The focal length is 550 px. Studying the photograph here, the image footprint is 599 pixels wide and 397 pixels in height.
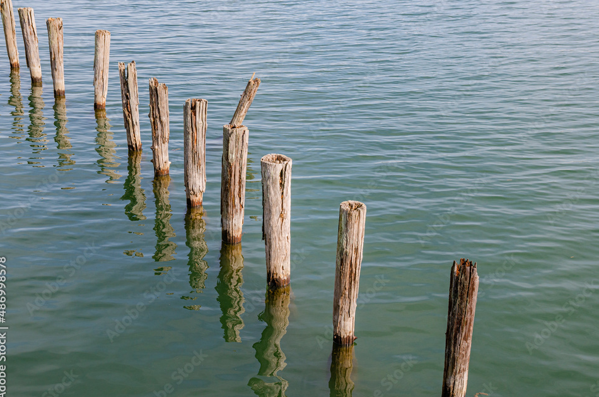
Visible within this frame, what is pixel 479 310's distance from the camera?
26.7 ft

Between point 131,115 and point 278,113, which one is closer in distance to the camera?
point 131,115

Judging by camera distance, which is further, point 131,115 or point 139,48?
point 139,48

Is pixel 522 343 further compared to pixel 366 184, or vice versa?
pixel 366 184

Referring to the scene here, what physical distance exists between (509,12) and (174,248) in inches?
1075

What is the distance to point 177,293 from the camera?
840cm

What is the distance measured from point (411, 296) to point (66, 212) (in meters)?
6.67

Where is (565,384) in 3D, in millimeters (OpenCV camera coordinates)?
(3328, 2329, 6826)

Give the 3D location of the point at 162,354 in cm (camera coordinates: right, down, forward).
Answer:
(-179, 204, 718)

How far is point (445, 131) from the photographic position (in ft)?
50.0

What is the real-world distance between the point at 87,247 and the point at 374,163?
271 inches

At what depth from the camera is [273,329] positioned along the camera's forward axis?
25.2ft

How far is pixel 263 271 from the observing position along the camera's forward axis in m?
8.99

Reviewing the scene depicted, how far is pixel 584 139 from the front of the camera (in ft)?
47.3

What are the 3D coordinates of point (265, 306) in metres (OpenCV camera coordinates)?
(-0.51, 1.60, 8.13)

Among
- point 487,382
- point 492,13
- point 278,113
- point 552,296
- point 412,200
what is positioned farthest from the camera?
point 492,13

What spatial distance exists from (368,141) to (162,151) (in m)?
5.76

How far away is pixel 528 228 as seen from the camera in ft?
33.8

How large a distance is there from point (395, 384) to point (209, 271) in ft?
11.8

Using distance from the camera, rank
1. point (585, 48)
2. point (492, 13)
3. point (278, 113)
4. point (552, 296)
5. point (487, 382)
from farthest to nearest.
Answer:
point (492, 13)
point (585, 48)
point (278, 113)
point (552, 296)
point (487, 382)

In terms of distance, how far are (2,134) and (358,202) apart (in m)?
11.5

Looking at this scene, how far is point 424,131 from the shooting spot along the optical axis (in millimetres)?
15282

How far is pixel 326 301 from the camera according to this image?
8.36 m
